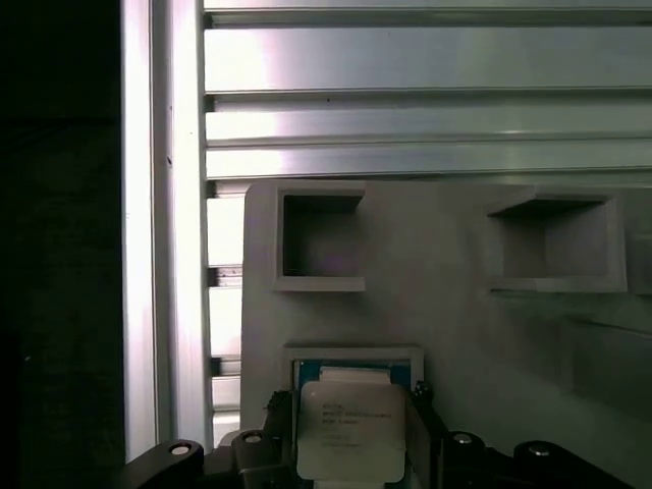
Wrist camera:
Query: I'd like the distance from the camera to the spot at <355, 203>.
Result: around 15.4cm
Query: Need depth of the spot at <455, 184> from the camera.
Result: around 18.2cm
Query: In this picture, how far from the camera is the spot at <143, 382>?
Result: around 17.6cm
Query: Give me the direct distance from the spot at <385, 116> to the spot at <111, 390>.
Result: around 103.7cm
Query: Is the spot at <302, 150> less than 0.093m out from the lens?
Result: no
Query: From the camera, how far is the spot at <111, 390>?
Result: around 97.2cm
